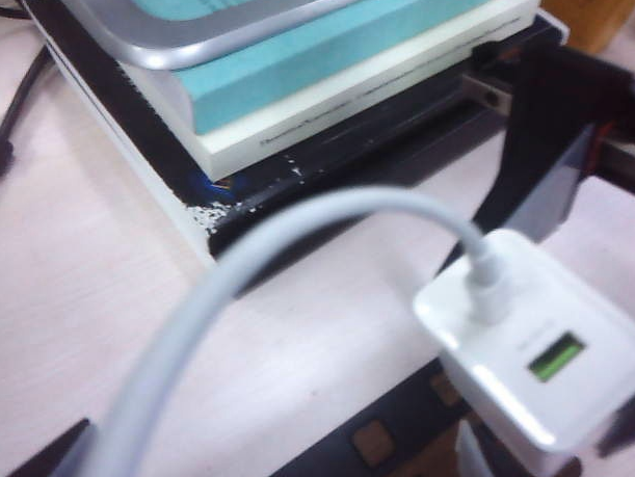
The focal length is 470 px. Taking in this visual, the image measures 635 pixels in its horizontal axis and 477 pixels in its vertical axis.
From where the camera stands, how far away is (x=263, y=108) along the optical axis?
23.0cm

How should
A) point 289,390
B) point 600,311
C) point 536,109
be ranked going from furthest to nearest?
1. point 289,390
2. point 536,109
3. point 600,311

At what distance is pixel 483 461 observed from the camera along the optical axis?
82mm

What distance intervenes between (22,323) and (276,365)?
0.128m

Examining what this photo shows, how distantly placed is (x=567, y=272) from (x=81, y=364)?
0.217 m

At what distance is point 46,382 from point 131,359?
3.8 centimetres

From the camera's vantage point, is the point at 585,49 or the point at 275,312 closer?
the point at 275,312

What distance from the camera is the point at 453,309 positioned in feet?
0.354

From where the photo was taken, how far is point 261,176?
0.781ft

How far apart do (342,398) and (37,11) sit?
0.288 meters

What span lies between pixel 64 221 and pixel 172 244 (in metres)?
0.062

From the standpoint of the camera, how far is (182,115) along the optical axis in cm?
22.0

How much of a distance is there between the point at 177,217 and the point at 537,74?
0.181 metres

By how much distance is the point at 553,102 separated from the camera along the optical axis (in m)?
0.143

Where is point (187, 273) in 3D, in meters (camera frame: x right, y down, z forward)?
(-0.071, 0.019, 0.260)

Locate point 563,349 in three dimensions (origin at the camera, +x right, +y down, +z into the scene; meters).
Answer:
(0.050, 0.023, 0.096)

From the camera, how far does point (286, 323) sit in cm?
25.0

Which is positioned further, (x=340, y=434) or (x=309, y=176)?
(x=309, y=176)

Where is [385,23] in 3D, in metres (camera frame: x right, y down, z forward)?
(0.035, -0.112, 0.246)

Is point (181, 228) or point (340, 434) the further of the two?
point (181, 228)

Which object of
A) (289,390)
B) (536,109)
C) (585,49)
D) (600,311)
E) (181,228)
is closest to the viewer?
(600,311)

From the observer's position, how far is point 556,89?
0.468 feet

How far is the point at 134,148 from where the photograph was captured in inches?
9.54
